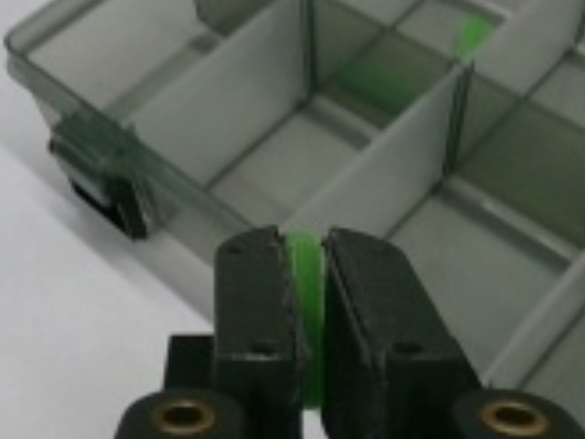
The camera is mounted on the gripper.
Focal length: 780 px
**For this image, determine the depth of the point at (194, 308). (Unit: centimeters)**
19.5 cm

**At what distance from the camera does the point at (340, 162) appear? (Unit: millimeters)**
219 mm

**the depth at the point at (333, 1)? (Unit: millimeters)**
196 mm

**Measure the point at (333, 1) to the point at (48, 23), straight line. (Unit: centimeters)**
7.5 cm

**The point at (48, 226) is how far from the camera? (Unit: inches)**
8.4 in

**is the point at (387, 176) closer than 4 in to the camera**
No

